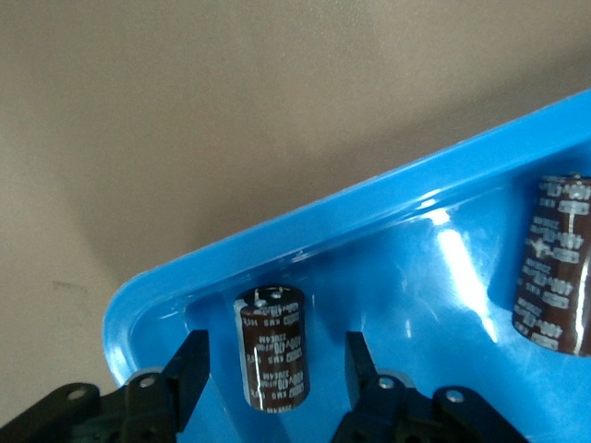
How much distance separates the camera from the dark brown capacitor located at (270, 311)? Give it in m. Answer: It's roughly 0.138 m from the lens.
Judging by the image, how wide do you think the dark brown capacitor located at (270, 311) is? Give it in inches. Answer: 1.0 in
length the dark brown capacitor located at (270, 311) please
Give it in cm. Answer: Roughly 5.2 cm.
